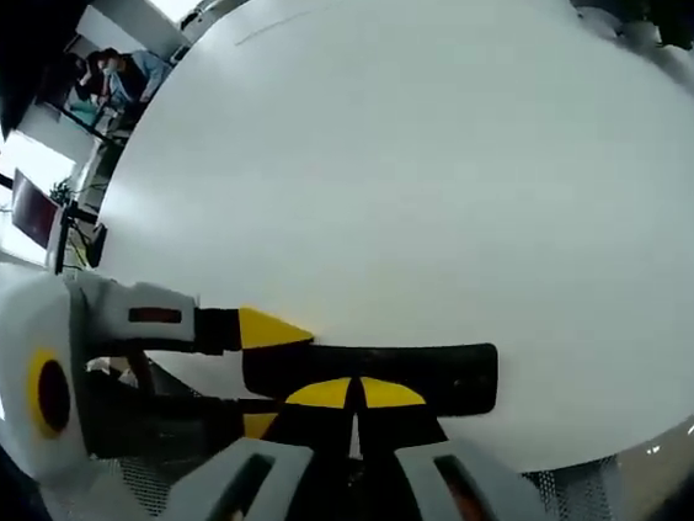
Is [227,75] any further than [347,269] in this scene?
Yes

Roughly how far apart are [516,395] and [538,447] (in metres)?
0.043

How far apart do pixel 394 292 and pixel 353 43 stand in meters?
0.277

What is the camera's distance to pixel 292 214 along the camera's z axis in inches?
7.33

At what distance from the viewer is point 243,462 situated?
0.049m

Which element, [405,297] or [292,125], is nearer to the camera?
[405,297]

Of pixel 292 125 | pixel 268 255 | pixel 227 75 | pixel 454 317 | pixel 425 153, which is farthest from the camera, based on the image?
pixel 227 75

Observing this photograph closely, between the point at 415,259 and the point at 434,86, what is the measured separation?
0.146 m

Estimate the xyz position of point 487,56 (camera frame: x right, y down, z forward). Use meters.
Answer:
(0.127, -0.190, 0.157)

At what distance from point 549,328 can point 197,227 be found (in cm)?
29.8

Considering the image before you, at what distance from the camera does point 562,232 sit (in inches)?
4.51

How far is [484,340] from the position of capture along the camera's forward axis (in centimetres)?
12.1

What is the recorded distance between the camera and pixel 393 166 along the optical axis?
16.5 centimetres

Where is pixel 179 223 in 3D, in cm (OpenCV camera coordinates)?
(-19.0, -4.2, 24.8)

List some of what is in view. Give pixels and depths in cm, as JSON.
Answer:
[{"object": "black remote", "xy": [370, 370], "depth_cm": 13.4}]

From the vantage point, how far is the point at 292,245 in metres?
0.180

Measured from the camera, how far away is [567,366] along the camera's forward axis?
0.097 m

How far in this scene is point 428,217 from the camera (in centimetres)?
14.9
